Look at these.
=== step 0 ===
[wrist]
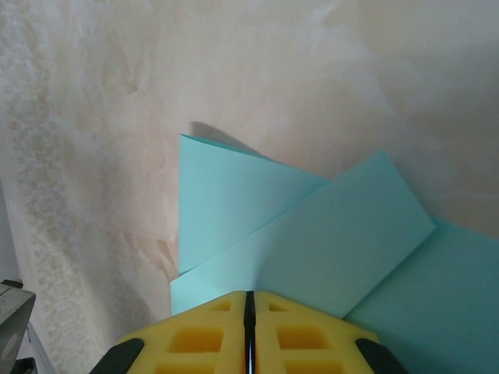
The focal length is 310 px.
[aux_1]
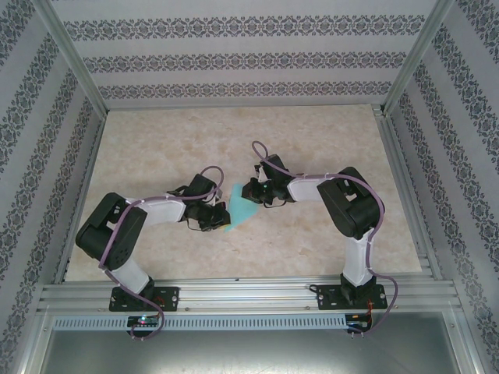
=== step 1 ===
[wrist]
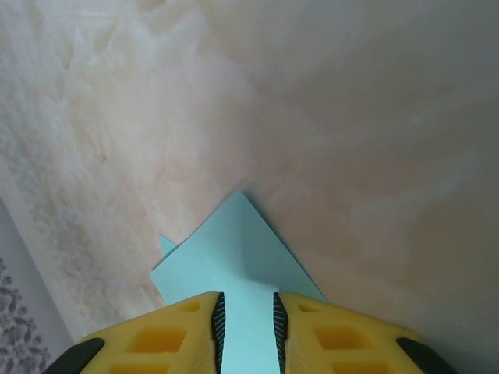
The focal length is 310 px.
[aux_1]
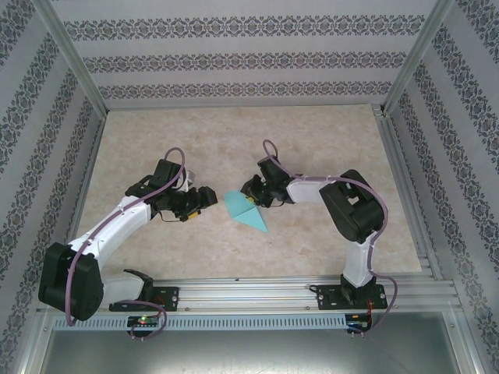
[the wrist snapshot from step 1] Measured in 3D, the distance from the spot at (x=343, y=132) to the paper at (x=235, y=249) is 0.054m.
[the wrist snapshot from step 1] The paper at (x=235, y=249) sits 0.099m from the camera.
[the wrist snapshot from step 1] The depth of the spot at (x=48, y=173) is 0.233m.
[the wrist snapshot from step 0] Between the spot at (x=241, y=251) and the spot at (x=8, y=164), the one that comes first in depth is the spot at (x=241, y=251).
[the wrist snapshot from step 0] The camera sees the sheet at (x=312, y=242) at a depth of 0.077m.
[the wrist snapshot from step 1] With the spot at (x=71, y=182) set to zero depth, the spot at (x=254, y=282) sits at -0.101m.
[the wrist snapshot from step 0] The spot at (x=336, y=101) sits 0.067m from the camera.
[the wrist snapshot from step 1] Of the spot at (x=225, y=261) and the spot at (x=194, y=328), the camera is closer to the spot at (x=194, y=328).
